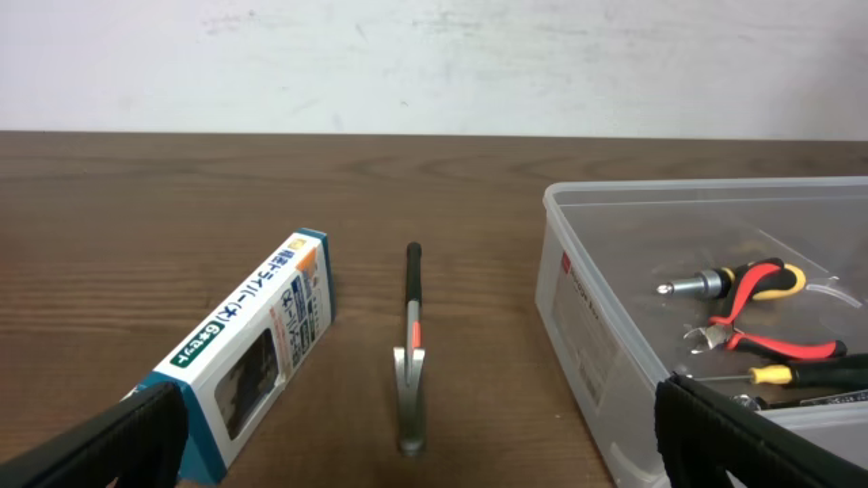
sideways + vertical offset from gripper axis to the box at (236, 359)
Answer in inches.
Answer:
It's 3.9 in to the left and 3.0 in down in the gripper's frame.
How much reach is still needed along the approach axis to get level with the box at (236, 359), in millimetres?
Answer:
That'd be 100 mm.
